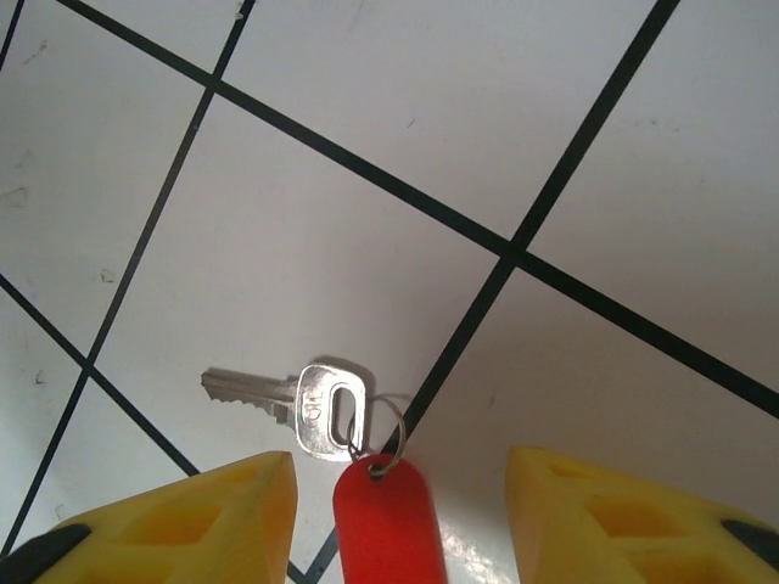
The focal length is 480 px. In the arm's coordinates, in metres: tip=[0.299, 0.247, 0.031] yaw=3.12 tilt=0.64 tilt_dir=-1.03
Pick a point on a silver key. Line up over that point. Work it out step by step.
Silver key: pixel (319, 408)
Going straight down, the gripper lands at: (432, 449)
Error right in the picture ≈ -0.030 m
Error up in the picture ≈ 0.008 m
Picture right, in the arm's axes = (cos(yaw), sin(yaw)) = (cos(3.12), sin(3.12)) = (-1.000, 0.022)
Picture up, in the arm's axes = (-sin(yaw), cos(yaw)) = (-0.022, -1.000)
Move = error right × picture right + error up × picture up = -0.030 × (-1.000, 0.022) + 0.008 × (-0.022, -1.000) = (0.030, -0.009) m
New position = tip + move = (0.299, 0.247) + (0.030, -0.009) = (0.329, 0.238) m
Length of the move = √(0.030² + (-0.009)²) = 0.031 m
Lined up before moving (within 0.02 m)? 0.031 ≥ 0.02, so no
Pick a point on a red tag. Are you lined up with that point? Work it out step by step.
Red tag: pixel (384, 522)
Going straight down, the gripper lands at: (432, 449)
Error right in the picture ≈ -0.011 m
Error up in the picture ≈ -0.016 m
Picture right, in the arm's axes = (cos(yaw), sin(yaw)) = (cos(3.12), sin(3.12)) = (-1.000, 0.022)
Picture up, in the arm's axes = (-sin(yaw), cos(yaw)) = (-0.022, -1.000)
Move = error right × picture right + error up × picture up = -0.011 × (-1.000, 0.022) + (-0.016) × (-0.022, -1.000) = (0.011, 0.016) m
New position = tip + move = (0.299, 0.247) + (0.011, 0.016) = (0.310, 0.263) m
Length of the move = √(0.011² + 0.016²) = 0.019 m
Lined up (within 0.02 m)? 0.019 < 0.02, so yes
